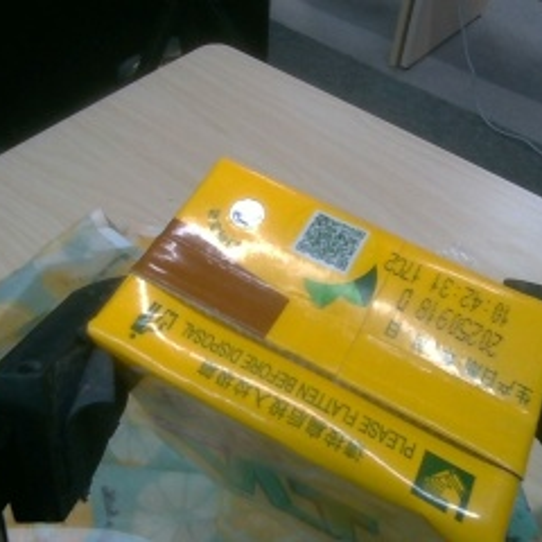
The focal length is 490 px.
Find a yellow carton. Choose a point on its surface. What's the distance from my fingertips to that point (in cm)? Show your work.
Where the fingertips would meet: at (306, 299), depth ≈ 11.2 cm
Yellow carton: at (351, 344), depth ≈ 7.1 cm
Ahead = object depth − fingertip depth = 7.1 − 11.2 = -4.1 cm
Right of the fingertips ≈ 0.3 cm
Down from the fingertips ≈ 0.4 cm
Distance = √(ahead² + right² + down²) = √((-4.1)² + 0.3² + 0.4²) = 4.1 cm
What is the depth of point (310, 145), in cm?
43.9
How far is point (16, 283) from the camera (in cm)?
26.3
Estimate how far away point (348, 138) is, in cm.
44.4
